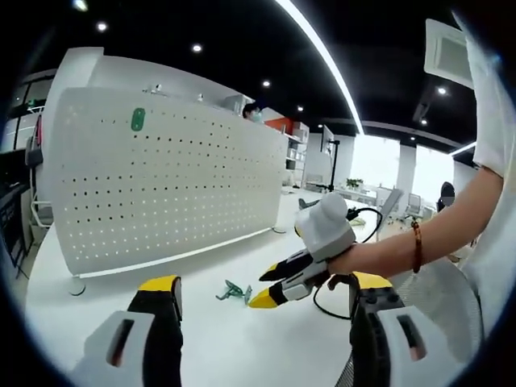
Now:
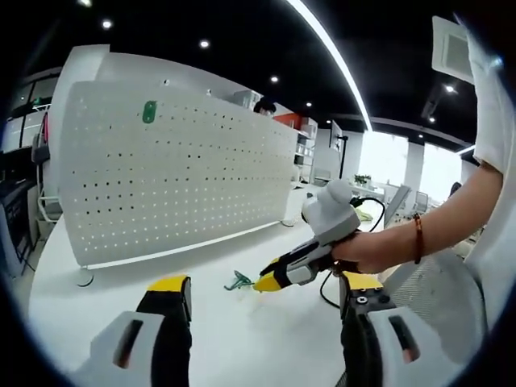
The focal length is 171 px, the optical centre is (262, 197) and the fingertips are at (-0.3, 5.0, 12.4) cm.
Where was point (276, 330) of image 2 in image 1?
[271, 338]
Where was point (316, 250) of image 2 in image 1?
[311, 266]
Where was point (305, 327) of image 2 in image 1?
[302, 335]
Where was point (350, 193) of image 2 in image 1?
[344, 206]
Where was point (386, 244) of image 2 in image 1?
[384, 257]
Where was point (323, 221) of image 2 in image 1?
[317, 239]
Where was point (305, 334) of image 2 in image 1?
[302, 342]
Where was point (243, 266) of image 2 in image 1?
[235, 275]
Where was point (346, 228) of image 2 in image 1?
[341, 245]
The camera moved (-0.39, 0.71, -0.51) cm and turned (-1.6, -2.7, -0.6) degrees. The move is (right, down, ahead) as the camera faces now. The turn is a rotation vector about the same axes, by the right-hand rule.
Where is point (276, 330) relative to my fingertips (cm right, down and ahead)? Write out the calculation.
Same point in image 1: (271, 338)
Lens distortion: too large to triangulate
Depth by eye ≈ 20.5 cm
Right of the camera ≈ 2.1 cm
Down from the camera ≈ 20.6 cm
From the fingertips = (right, down, depth) - fingertips = (2.1, 20.6, 20.5) - (-0.3, 5.0, 12.4) = (2.4, 15.6, 8.1) cm
Would the fingertips close on that exact spot? no
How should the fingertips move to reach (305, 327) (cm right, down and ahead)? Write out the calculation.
Same point in image 1: (302, 335)
Lens distortion: too large to triangulate
Depth by eye ≈ 21.0 cm
Right of the camera ≈ 7.1 cm
Down from the camera ≈ 21.1 cm
From the fingertips = (right, down, depth) - fingertips = (7.1, 21.1, 21.0) - (-0.3, 5.0, 12.4) = (7.4, 16.1, 8.6) cm
Would the fingertips close on that exact spot? no
